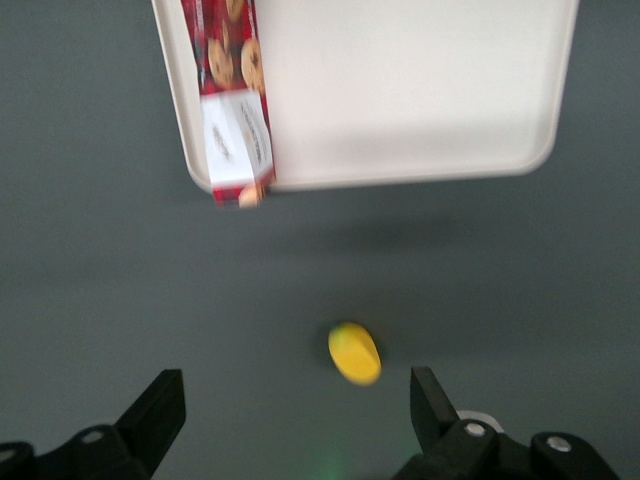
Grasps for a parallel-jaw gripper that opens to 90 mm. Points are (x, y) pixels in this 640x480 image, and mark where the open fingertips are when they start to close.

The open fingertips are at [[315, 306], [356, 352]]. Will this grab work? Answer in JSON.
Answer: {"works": false, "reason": "finger_hits_object"}

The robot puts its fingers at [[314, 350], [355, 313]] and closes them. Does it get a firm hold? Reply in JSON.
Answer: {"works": false, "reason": "slips"}

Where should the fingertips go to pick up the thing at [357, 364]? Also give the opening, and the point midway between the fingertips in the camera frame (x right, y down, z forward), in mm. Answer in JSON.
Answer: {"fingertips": [[330, 367], [383, 333]], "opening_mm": 85, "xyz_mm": [43, 134, 494]}

